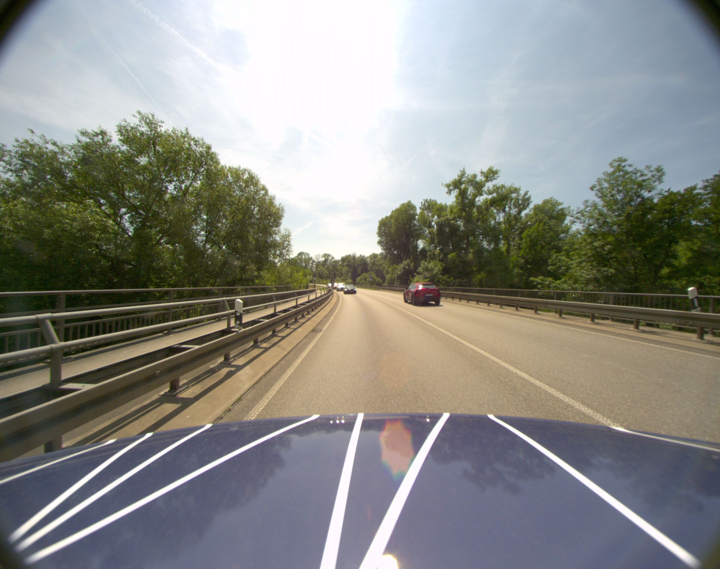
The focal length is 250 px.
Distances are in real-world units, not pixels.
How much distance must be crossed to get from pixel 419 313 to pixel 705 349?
9.30m

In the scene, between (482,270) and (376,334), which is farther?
(482,270)

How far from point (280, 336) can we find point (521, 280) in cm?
6600

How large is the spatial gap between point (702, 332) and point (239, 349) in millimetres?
9627

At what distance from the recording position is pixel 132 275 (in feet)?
58.4

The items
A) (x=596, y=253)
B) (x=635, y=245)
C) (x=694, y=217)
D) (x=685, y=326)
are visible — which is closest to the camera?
(x=685, y=326)

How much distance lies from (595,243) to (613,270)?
2.87 meters

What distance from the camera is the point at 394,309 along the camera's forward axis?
651 inches

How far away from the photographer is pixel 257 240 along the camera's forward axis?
2310 cm

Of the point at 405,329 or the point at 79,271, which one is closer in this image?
the point at 405,329

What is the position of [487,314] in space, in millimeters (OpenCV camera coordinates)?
(6317, 1348, 12700)

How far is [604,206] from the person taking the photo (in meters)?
18.8

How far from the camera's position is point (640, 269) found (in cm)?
1972

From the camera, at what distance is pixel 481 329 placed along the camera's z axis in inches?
347

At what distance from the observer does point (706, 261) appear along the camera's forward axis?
16.5m

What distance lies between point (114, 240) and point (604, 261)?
3607 centimetres

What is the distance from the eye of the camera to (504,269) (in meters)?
50.2

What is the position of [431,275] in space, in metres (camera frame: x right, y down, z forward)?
(14.12, -2.38, 50.80)

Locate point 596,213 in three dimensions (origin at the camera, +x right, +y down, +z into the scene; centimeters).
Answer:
(1813, -568, 1951)

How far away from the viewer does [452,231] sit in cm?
6243

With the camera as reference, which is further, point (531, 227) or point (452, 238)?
point (531, 227)

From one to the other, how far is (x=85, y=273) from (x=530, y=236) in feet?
230

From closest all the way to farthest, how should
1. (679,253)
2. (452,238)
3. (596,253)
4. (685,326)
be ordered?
1. (685,326)
2. (596,253)
3. (679,253)
4. (452,238)
